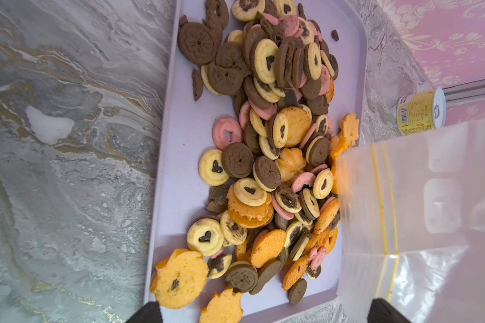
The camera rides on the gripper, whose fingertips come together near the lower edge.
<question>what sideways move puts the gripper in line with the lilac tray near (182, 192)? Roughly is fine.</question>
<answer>Approximately 3 in to the left.</answer>
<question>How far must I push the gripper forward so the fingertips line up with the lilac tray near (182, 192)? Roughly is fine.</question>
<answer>4 in ahead.</answer>
